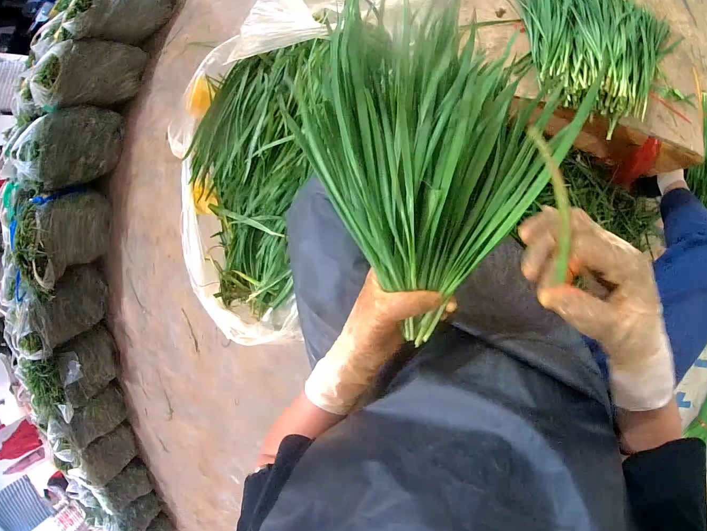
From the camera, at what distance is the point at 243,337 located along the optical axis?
0.534 m

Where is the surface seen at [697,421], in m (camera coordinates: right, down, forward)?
(1.047, 0.495, 0.481)

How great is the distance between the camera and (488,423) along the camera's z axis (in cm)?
24.3

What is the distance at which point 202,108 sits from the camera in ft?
1.666

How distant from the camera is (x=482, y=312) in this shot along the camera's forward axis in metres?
0.376

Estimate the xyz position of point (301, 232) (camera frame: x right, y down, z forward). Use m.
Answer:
(-0.072, -0.044, 0.439)

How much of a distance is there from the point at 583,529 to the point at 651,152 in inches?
22.97

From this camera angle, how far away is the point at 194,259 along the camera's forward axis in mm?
551

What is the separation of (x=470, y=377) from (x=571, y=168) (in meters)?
0.524

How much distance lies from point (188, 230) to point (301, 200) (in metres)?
0.263

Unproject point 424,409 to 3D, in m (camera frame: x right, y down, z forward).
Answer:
(0.065, 0.139, 0.287)

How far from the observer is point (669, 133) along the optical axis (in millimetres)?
311

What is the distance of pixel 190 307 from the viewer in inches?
45.71

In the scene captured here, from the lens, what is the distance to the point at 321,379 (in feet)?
1.139

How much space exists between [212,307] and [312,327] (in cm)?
23.5

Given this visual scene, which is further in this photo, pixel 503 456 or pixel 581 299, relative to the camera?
pixel 503 456

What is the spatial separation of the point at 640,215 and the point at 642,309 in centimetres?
72.6

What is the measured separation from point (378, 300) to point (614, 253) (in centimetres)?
20.3

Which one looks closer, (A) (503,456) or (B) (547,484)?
(B) (547,484)

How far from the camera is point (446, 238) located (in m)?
0.285
